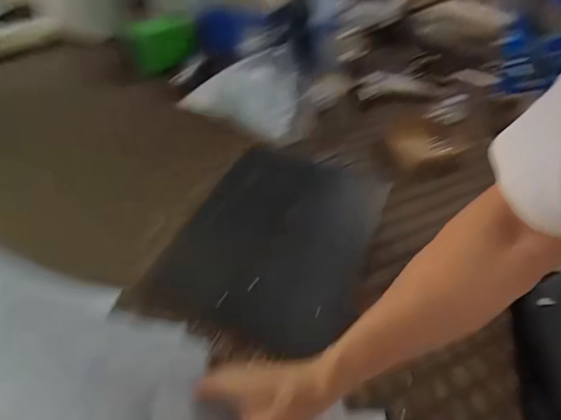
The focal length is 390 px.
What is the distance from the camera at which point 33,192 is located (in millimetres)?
838

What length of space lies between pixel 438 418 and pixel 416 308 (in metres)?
0.210

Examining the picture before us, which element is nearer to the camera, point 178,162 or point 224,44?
point 178,162

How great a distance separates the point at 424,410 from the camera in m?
0.471

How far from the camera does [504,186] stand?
0.321 metres

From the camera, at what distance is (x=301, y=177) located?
0.854 meters

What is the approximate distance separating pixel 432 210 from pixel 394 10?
2.969ft

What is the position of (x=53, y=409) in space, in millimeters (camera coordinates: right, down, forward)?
(-205, 180, 353)

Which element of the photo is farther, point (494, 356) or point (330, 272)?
point (330, 272)

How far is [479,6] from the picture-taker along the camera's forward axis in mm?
1279

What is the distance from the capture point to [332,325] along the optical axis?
0.556 metres

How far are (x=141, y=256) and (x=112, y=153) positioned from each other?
30.6 cm

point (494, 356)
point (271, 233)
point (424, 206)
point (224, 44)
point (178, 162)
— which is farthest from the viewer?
point (224, 44)

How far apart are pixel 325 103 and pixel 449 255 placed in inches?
25.09

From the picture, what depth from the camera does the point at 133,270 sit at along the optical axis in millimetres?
985

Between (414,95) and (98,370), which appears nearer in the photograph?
(98,370)

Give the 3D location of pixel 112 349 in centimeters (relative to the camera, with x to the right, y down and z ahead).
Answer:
(-18.6, 15.5, 43.3)

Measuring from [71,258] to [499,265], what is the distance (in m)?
0.921

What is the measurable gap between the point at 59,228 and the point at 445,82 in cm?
105.8

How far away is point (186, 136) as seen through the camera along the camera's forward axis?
831mm

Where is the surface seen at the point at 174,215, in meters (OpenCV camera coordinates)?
(-0.244, 0.012, 0.898)

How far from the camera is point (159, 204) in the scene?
868 mm

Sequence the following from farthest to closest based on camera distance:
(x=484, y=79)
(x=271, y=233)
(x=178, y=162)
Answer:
(x=484, y=79)
(x=271, y=233)
(x=178, y=162)
